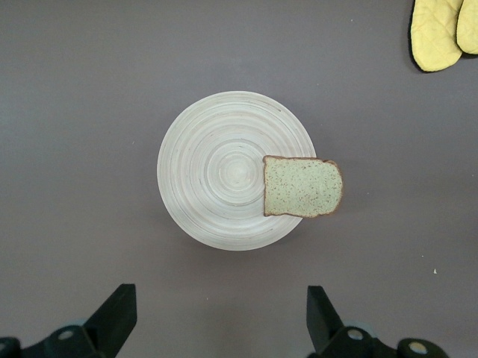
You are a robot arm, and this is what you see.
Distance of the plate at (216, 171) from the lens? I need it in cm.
roughly 56.1 cm
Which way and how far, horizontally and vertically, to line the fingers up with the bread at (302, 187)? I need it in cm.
11.9 cm to the right, 2.1 cm up
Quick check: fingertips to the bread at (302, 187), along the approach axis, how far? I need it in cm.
roughly 35.9 cm
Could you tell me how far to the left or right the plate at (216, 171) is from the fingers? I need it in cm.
3.9 cm to the left
